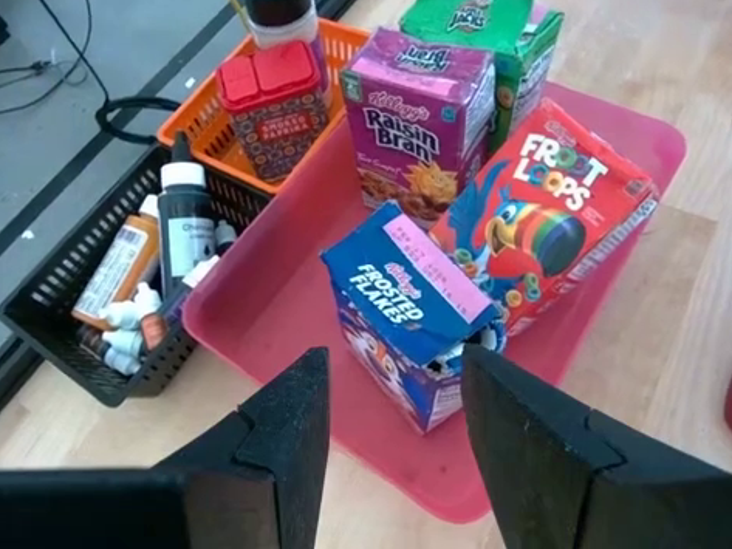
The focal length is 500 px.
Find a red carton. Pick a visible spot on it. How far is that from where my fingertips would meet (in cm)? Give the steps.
Where the fingertips would meet: at (392, 363), depth ≈ 11.0 cm
Red carton: at (556, 201), depth ≈ 25.3 cm
Ahead = object depth − fingertip depth = 25.3 − 11.0 = 14.3 cm
Right of the fingertips ≈ 9.7 cm
Down from the fingertips ≈ -5.7 cm
Total distance = √(ahead² + right² + down²) = √(14.3² + 9.7² + (-5.7)²) = 18.2 cm
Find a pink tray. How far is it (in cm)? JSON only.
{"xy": [260, 308], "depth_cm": 33.1}
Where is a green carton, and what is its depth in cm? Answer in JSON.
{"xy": [499, 22], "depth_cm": 26.1}
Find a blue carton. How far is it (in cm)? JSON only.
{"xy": [415, 308], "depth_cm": 19.9}
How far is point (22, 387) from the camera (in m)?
0.339
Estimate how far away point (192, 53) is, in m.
1.754
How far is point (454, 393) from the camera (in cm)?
21.7
